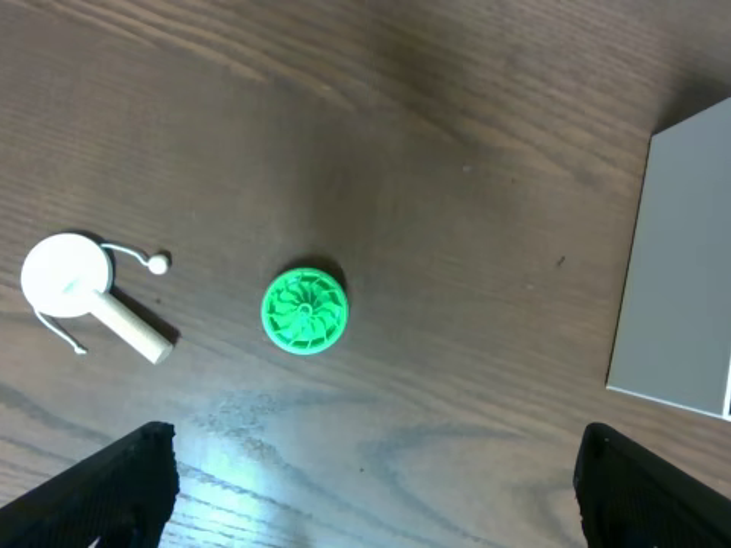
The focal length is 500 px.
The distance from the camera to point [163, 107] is 32.0 cm.
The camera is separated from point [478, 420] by 33.0 cm.
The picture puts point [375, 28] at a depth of 34.0 cm.
